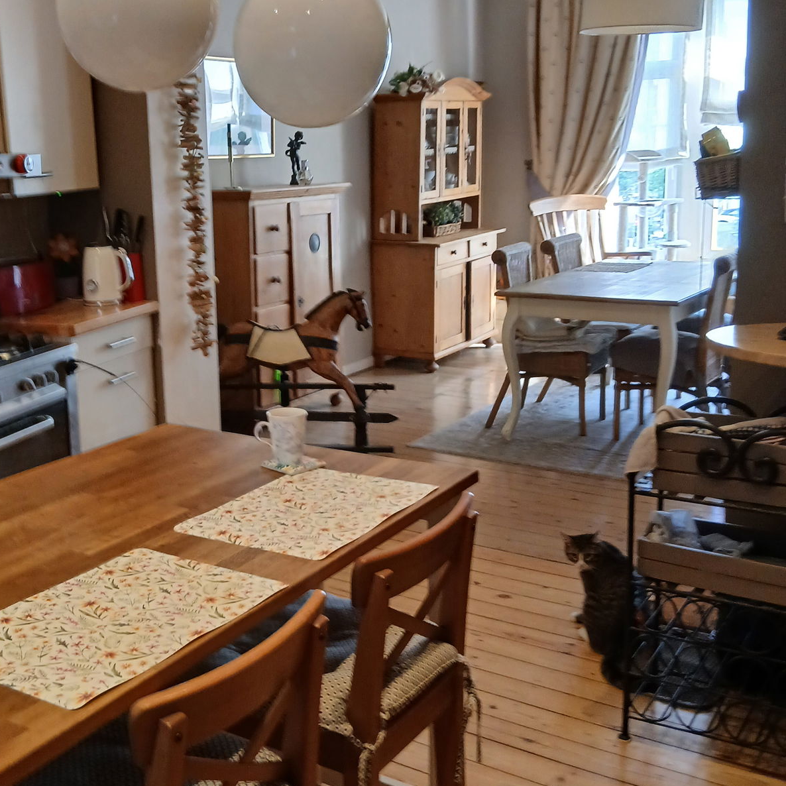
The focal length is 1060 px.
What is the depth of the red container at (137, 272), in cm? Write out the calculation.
Opposite edges: (138, 250), (134, 304)
True span ≈ 22.9 cm
Apparent span = √((138 − 134)² + (304 − 250)²) = 54 px
Distance = focal length × true span / apparent span = 1060 × 22.9 / 54 = 449.5 cm
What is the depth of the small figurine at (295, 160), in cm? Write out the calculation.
Opposite edges: (296, 130), (299, 185)
True span ≈ 31.7 cm
Apparent span = √((299 − 296)² + (185 − 130)²) = 55 px
Distance = focal length × true span / apparent span = 1060 × 31.7 / 55 = 610.9 cm
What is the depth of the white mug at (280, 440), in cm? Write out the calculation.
Opposite edges: (280, 406), (280, 469)
True span ≈ 12.9 cm
Apparent span = 469 − 406 = 63 px
Distance = focal length × true span / apparent span = 1060 × 12.9 / 63 = 217.0 cm
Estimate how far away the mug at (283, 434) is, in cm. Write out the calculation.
Opposite edges: (280, 406), (280, 469)
True span ≈ 13.0 cm
Apparent span = 469 − 406 = 63 px
Distance = focal length × true span / apparent span = 1060 × 13.0 / 63 = 218.7 cm
